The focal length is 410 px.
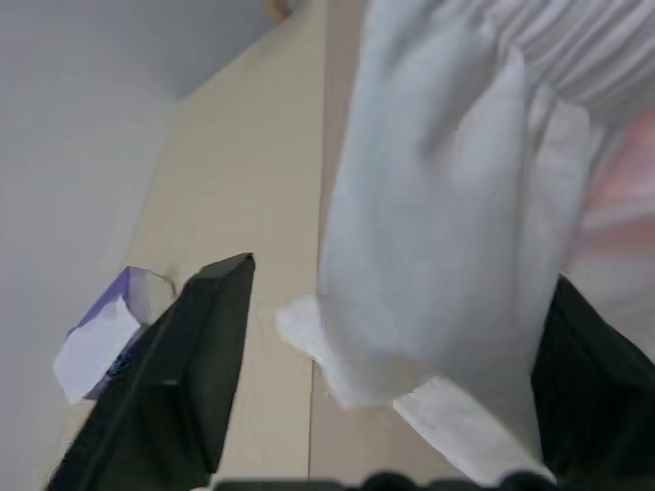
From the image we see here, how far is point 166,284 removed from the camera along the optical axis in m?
0.472

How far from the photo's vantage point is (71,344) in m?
0.419

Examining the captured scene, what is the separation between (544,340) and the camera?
7.0 cm

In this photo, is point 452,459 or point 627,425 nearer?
point 627,425

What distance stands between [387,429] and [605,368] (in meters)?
0.190

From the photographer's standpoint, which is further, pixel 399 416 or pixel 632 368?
pixel 399 416

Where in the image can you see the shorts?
(439, 204)

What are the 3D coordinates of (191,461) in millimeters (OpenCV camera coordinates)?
(-22, 37, 68)

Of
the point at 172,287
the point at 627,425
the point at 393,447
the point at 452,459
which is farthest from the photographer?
the point at 172,287

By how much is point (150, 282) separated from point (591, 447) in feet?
1.495

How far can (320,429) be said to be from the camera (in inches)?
10.19

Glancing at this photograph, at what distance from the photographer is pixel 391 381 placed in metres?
0.072

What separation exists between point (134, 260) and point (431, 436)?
1.676 feet

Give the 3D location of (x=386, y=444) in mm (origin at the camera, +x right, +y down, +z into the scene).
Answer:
(37, 113, 226)

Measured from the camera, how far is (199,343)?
6.5 cm

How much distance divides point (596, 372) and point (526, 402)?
13 mm

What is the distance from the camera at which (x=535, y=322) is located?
0.071m

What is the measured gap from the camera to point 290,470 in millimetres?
259
